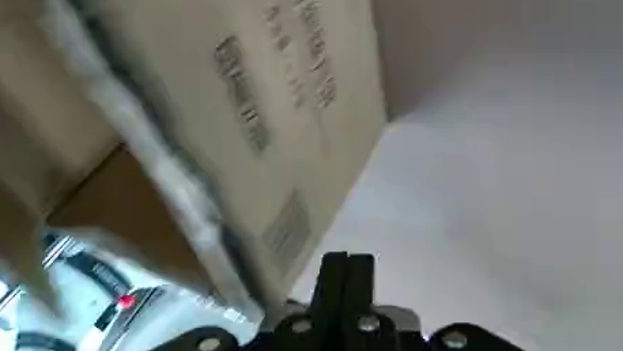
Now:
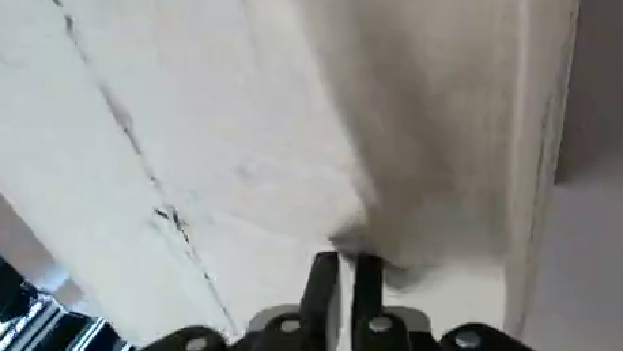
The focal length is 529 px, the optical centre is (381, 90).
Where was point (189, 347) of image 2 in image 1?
on the gripper
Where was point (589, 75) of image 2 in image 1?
[372, 21]
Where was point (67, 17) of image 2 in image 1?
out of view
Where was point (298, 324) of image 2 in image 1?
on the gripper
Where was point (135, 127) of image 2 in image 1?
out of view
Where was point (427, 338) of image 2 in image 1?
on the gripper
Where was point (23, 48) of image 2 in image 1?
out of view
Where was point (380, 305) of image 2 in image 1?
on the gripper
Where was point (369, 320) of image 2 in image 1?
on the gripper
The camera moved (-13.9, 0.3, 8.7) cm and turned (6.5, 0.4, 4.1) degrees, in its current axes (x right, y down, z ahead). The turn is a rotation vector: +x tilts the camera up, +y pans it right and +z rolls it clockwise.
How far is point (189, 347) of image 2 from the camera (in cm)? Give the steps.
Same point in image 1: it moves with the camera, so can't triangulate
Estimated depth ≈ 10.1 cm
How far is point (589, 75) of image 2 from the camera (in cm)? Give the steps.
Same point in image 1: (372, 21)
Lens distortion: small
With the camera's turn undone = (372, 21) rotated by (-6.5, -0.4, -4.1) degrees = (366, 82)
Shift in x = 366 - 589 = -223 px
Pixels from centre = 366 - 381 = -15 px
Depth = (focal length · move right - pixels from centre · move ahead) / shift = (529 · (-13.9) - (-15) · 8.7) / (-223) = (-7353.1 - (-130.5)) / (-223) = -7222.6 / (-223) = 32.4 cm
